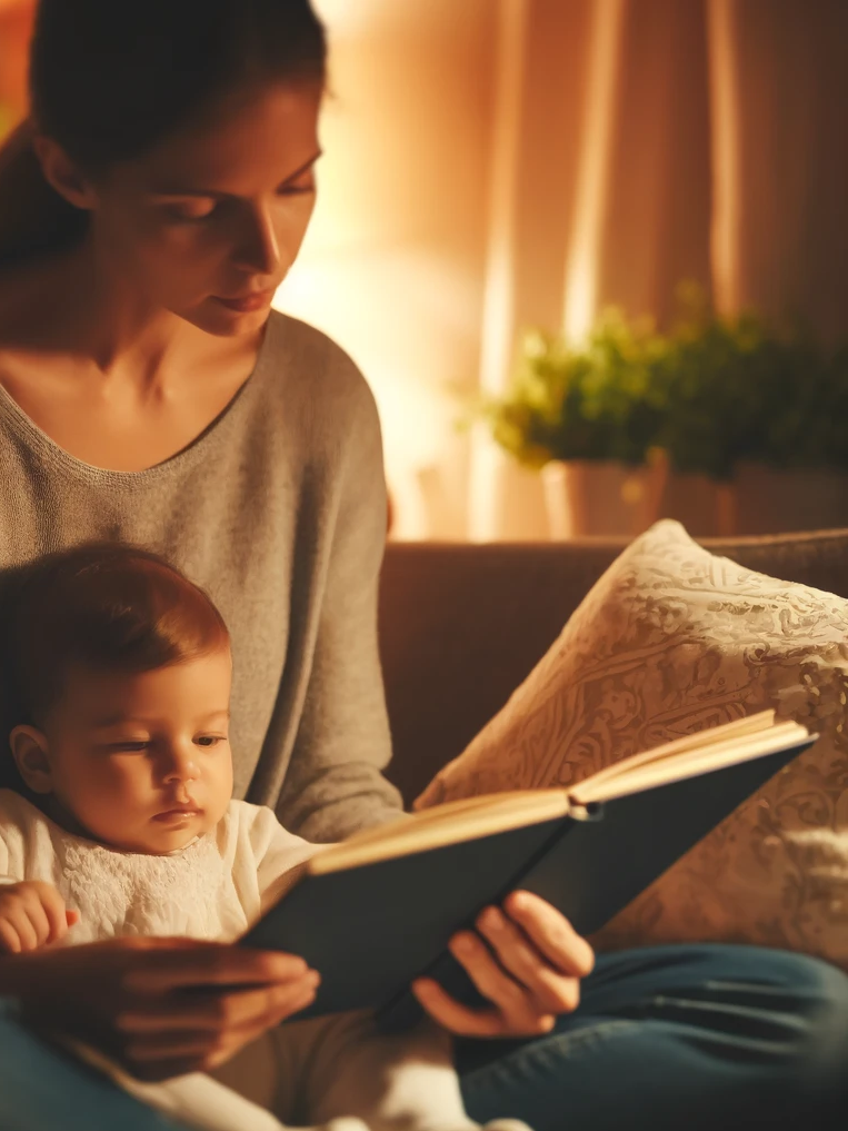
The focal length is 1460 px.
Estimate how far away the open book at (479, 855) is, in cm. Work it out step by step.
Opposite edges: (244, 935), (811, 743)
Real size ~ 38.3 cm
Apparent size = sqrt((811 - 244)**2 + (935 - 743)**2) = 599 px
Depth = focal length * real size / apparent size = 1460 * 38.3 / 599 = 93.4 cm
